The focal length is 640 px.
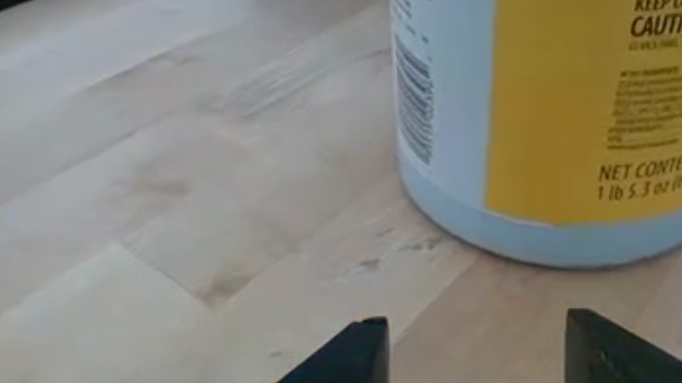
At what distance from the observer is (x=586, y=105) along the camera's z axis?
0.140 metres

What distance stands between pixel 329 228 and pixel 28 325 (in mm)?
88

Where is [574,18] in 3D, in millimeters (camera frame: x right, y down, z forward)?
(49, -36, 129)

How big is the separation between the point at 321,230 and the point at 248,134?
0.065m

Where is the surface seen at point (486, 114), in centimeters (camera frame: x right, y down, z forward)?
(3.6, -1.9, 15.3)

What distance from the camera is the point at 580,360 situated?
9.3 centimetres

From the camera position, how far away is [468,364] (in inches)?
6.07

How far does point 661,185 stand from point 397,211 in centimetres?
8.0

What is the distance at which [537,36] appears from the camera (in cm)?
13.4

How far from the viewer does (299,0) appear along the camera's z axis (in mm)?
345

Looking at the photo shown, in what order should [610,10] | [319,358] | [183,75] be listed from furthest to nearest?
[183,75] → [610,10] → [319,358]

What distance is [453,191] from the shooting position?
0.177 m

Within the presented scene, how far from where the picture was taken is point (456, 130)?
6.42 inches

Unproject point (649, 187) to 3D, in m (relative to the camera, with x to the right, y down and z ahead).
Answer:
(0.079, -0.001, 0.155)

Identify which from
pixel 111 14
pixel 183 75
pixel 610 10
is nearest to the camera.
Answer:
pixel 610 10

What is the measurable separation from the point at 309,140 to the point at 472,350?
0.111 meters

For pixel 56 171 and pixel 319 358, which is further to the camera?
pixel 56 171

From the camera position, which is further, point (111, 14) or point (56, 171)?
point (111, 14)

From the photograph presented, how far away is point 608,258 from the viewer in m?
0.169

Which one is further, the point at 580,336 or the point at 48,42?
the point at 48,42

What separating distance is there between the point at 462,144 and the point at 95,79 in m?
0.194

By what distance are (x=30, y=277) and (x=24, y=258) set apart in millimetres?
10

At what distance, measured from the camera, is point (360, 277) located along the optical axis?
0.599ft
